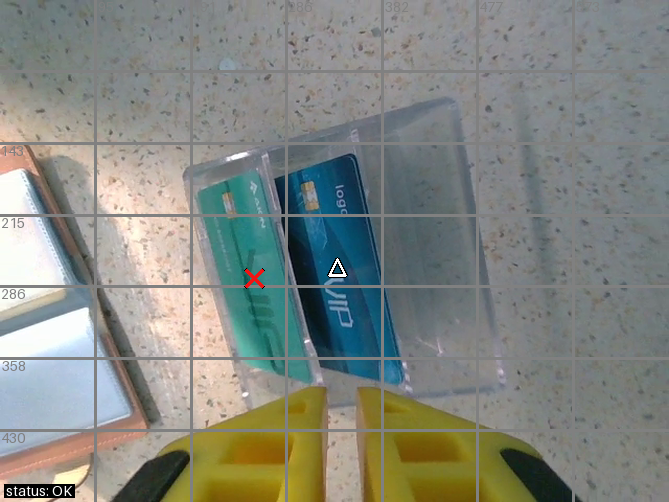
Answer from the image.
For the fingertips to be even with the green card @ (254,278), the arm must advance 8.3 cm.
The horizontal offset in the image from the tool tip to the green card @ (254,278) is 3.6 cm to the left.
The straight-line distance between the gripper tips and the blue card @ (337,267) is 7.2 cm.
